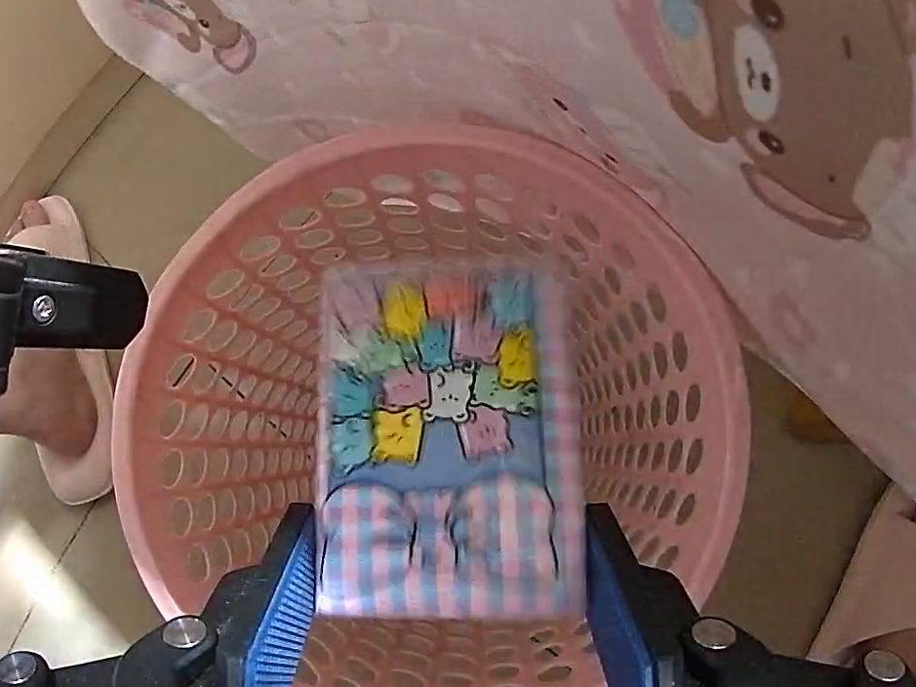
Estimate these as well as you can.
Which side of the frame, right or left, holds the pink perforated basket at 215,398?
[A] right [B] left
B
Moving the pink perforated basket at 215,398 which way, left or right, would make it less off-centre in the picture?
[A] left [B] right
B
